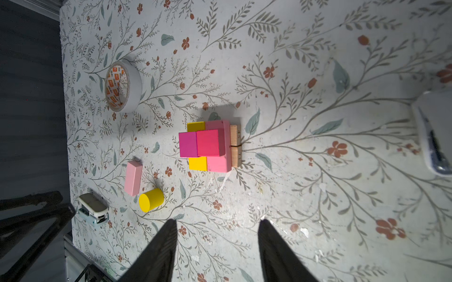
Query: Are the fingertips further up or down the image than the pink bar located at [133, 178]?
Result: down
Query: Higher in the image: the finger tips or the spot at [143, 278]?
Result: the finger tips
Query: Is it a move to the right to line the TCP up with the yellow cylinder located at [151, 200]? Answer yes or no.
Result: no
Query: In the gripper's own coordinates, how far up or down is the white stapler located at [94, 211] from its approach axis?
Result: 22.5 cm down
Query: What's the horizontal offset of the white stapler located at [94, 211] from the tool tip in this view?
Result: 28.7 cm to the left
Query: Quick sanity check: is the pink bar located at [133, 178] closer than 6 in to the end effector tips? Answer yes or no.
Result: no
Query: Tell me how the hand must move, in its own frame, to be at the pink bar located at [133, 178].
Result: 16.2 cm to the left, 11.8 cm down, 18.3 cm forward
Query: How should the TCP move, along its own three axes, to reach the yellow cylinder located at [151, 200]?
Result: 11.1 cm to the left, 12.2 cm down, 13.5 cm forward
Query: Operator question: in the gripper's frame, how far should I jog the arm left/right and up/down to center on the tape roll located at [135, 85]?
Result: 15.0 cm to the left, 3.6 cm up
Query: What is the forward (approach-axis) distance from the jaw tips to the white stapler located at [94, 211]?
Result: 20.1 cm
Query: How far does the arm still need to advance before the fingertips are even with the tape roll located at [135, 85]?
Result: 24.5 cm
